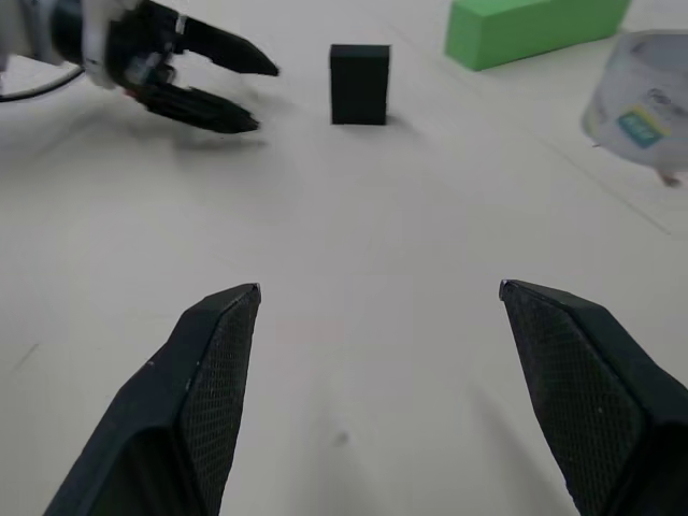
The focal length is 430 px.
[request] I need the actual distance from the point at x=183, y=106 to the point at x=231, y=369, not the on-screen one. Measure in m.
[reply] 0.270 metres.
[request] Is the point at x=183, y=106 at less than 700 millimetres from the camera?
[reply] Yes.
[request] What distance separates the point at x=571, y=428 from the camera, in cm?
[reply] 7.2 centimetres.
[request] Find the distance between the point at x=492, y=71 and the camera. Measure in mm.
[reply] 404 millimetres.
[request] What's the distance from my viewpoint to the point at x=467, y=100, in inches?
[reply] 14.5 inches.
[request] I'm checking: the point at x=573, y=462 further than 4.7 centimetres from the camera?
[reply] Yes.
